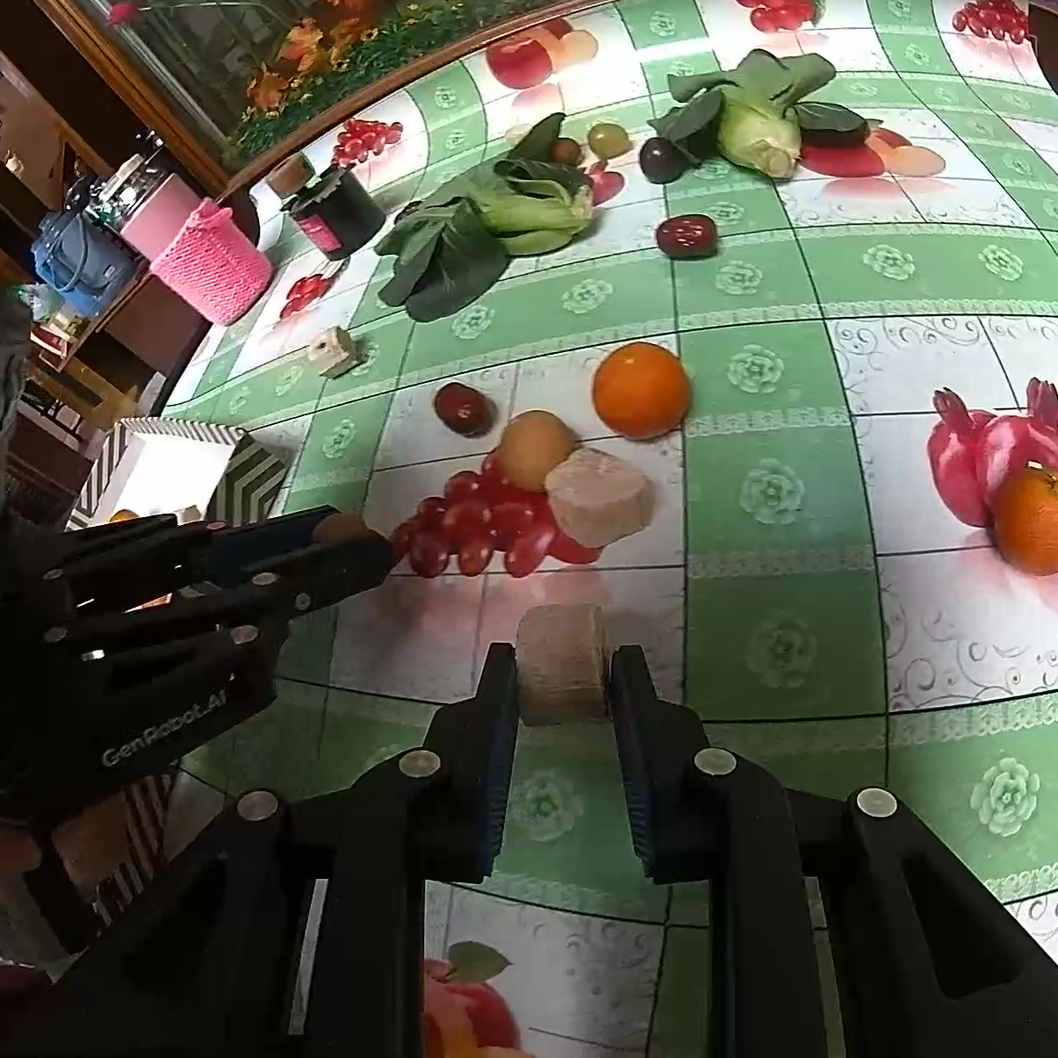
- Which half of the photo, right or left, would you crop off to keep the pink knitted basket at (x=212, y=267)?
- right
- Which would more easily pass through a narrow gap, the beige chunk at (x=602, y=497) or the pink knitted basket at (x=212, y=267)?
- the beige chunk
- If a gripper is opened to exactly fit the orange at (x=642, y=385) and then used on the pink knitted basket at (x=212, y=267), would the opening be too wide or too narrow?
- too narrow
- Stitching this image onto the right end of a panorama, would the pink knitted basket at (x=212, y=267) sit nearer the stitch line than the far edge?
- yes
